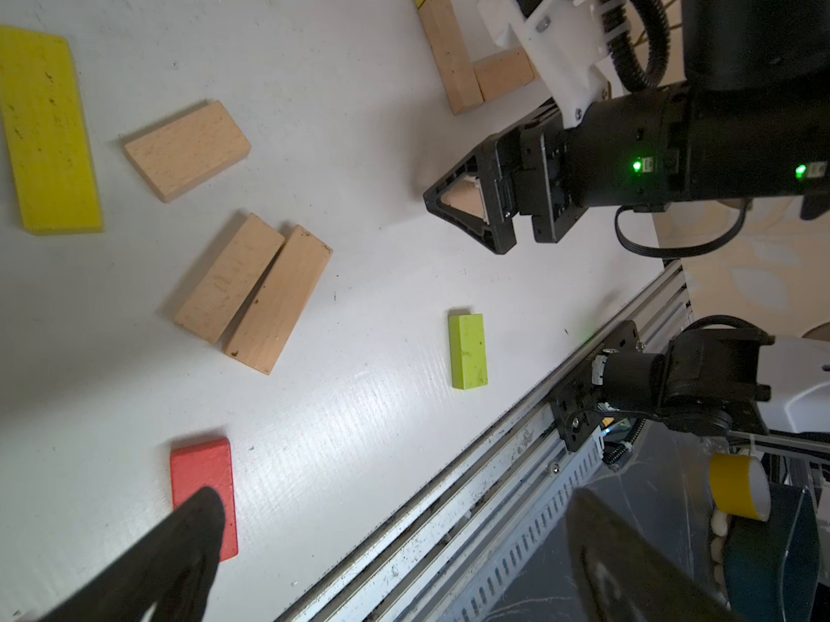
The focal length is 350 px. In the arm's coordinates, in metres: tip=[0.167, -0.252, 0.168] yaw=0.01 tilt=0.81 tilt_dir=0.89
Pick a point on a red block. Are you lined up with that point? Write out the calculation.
Red block: at (201, 463)
Spot straight below the gripper: (262, 422)
Offset right in the image ≈ -0.034 m
Offset up in the image ≈ -0.016 m
Image right, in the arm's axes = (cos(yaw), sin(yaw)) = (cos(0.01), sin(0.01)) = (1.000, 0.010)
Image up, in the arm's axes = (-sin(yaw), cos(yaw)) = (-0.010, 1.000)
Move = offset right × image right + offset up × image up = -0.034 × (1.000, 0.010) + (-0.016) × (-0.010, 1.000) = (-0.034, -0.016) m
Goal = tip + move = (0.167, -0.252) + (-0.034, -0.016) = (0.133, -0.268) m
Distance to move = √((-0.034)² + (-0.016)²) = 0.038 m
Lined up (within 0.02 m)? 0.038 ≥ 0.02, so no
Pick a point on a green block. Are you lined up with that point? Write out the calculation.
Green block: at (464, 325)
Spot straight below the gripper: (262, 422)
Offset right in the image ≈ 0.158 m
Offset up in the image ≈ 0.061 m
Image right, in the arm's axes = (cos(yaw), sin(yaw)) = (cos(0.01), sin(0.01)) = (1.000, 0.010)
Image up, in the arm's axes = (-sin(yaw), cos(yaw)) = (-0.010, 1.000)
Move = offset right × image right + offset up × image up = 0.158 × (1.000, 0.010) + 0.061 × (-0.010, 1.000) = (0.157, 0.063) m
Goal = tip + move = (0.167, -0.252) + (0.157, 0.063) = (0.324, -0.189) m
Distance to move = √(0.157² + 0.063²) = 0.169 m
Lined up (within 0.02 m)? 0.169 ≥ 0.02, so no
